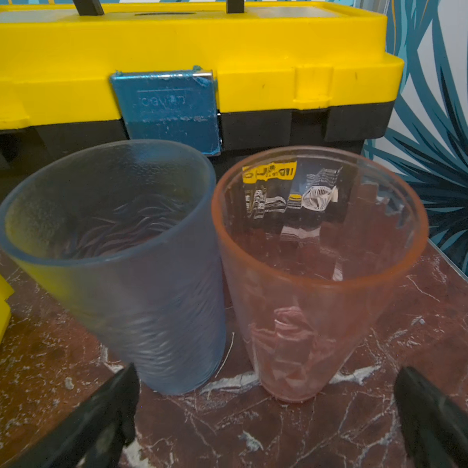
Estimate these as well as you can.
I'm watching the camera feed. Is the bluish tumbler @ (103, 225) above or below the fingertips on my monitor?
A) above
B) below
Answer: A) above
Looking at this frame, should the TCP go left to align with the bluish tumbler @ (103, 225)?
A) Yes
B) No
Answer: A) Yes
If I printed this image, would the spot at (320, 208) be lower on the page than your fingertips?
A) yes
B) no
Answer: B) no
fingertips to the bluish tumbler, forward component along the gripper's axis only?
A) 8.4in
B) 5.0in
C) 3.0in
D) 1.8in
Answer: C) 3.0in
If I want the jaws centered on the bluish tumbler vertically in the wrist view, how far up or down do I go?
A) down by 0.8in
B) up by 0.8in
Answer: B) up by 0.8in
